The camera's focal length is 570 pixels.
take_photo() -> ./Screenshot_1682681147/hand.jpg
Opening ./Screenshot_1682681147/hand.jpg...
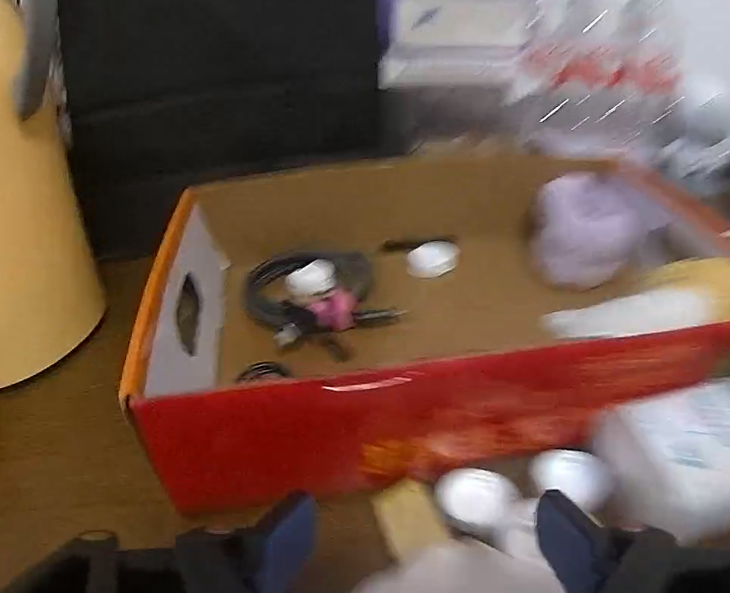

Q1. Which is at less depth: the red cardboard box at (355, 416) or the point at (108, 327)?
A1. the red cardboard box at (355, 416)

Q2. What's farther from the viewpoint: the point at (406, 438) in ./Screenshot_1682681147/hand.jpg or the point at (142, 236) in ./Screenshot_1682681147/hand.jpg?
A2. the point at (142, 236) in ./Screenshot_1682681147/hand.jpg

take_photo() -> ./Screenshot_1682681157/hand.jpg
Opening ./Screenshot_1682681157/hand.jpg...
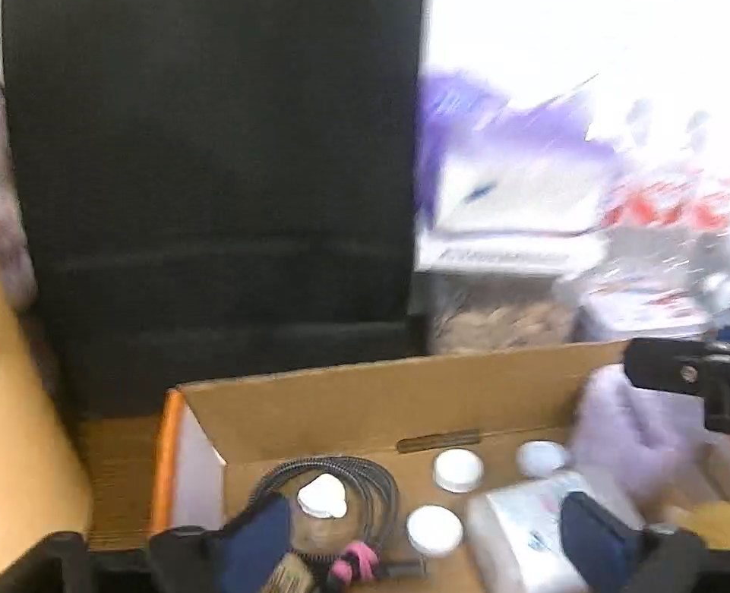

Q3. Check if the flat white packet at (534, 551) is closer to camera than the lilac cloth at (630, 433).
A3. yep

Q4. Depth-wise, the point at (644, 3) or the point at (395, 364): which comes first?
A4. the point at (395, 364)

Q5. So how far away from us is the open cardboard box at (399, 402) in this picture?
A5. 34.5 cm

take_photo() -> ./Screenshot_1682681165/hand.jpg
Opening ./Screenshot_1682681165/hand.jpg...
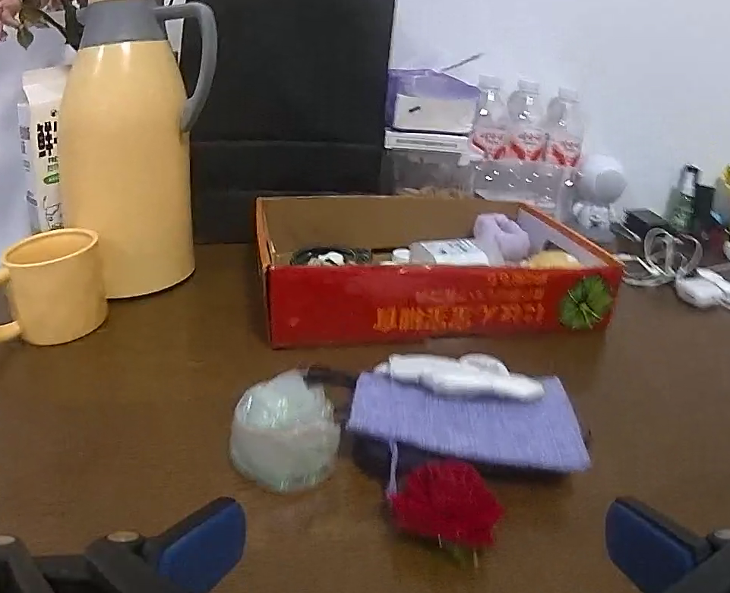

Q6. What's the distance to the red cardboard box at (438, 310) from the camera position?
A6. 46.7 cm

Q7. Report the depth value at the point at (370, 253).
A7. 63.1 cm

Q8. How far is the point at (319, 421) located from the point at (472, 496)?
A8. 8.9 cm

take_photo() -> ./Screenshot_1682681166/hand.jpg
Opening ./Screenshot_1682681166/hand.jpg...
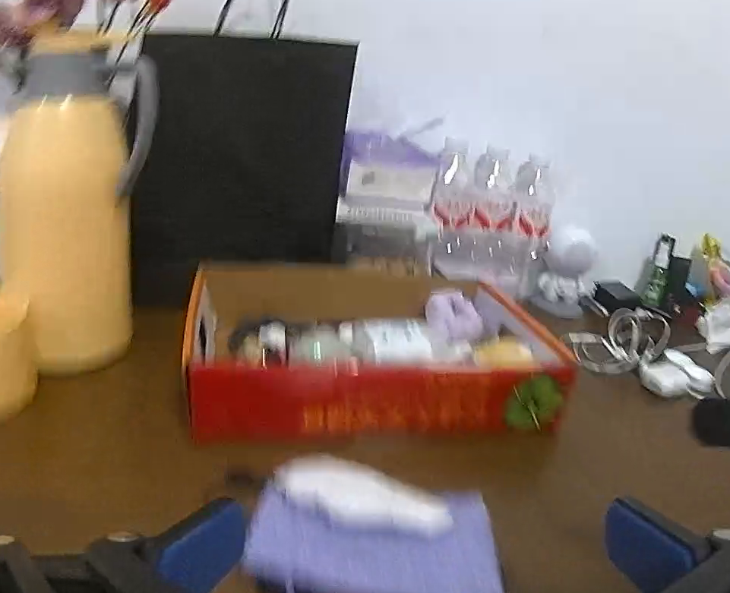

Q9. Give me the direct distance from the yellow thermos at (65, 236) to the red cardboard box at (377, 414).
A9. 31.3 cm

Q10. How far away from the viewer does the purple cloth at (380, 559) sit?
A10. 28.6 cm

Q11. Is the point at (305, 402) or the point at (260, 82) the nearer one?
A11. the point at (305, 402)

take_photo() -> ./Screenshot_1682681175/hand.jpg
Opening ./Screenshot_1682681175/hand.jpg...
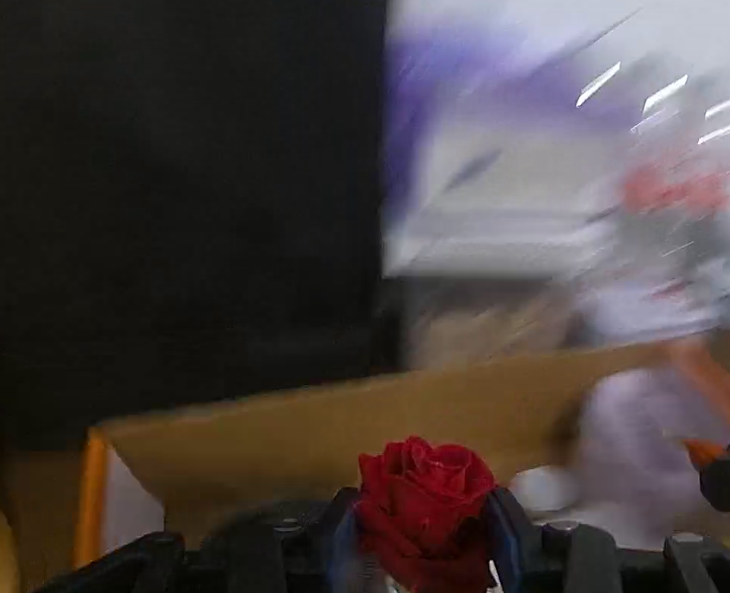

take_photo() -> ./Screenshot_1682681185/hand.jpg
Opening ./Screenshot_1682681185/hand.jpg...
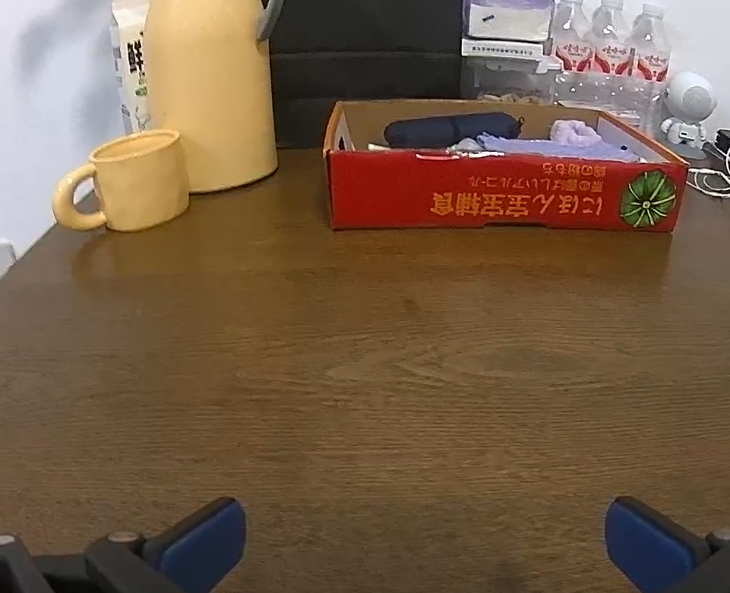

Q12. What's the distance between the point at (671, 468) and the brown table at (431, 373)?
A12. 14.2 cm

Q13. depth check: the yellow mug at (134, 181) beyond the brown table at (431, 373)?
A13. yep

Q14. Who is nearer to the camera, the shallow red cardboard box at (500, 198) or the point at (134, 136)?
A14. the shallow red cardboard box at (500, 198)

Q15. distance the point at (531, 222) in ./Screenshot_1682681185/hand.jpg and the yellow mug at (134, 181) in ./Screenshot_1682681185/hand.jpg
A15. 36.4 cm

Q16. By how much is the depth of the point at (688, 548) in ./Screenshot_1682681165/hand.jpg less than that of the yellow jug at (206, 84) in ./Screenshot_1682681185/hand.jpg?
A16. 45.0 cm

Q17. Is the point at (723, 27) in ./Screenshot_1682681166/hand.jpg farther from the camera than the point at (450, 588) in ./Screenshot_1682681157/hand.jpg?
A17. yep

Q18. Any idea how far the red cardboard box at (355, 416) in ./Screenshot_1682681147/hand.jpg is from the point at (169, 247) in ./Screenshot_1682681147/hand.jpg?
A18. 15.5 cm

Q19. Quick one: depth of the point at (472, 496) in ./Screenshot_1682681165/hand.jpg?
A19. 27.1 cm

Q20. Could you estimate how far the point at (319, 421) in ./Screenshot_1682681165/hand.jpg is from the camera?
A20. 29.6 cm

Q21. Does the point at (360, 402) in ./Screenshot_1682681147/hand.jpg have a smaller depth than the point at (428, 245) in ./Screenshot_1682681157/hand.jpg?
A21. yep

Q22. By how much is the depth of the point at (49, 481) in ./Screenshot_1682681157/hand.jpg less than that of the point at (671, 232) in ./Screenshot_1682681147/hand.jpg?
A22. 7.3 cm

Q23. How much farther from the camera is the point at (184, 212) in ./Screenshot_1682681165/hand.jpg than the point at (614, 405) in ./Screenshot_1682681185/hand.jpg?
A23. 26.7 cm

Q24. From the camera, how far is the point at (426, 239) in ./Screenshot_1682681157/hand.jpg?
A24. 30.5 cm

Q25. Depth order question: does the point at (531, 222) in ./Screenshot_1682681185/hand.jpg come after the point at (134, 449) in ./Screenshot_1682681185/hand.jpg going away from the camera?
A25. yep

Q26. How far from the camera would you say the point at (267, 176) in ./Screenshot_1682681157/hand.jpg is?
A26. 32.3 cm

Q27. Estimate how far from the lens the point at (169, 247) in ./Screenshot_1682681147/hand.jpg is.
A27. 29.9 cm

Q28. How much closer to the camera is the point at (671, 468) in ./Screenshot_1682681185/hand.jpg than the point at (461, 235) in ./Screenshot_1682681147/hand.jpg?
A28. 18.5 cm

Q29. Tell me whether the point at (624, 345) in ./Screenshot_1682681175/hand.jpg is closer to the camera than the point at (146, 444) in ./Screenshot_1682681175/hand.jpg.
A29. nope

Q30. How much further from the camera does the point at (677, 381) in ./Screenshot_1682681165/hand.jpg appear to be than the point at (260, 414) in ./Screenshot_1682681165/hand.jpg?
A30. 14.6 cm

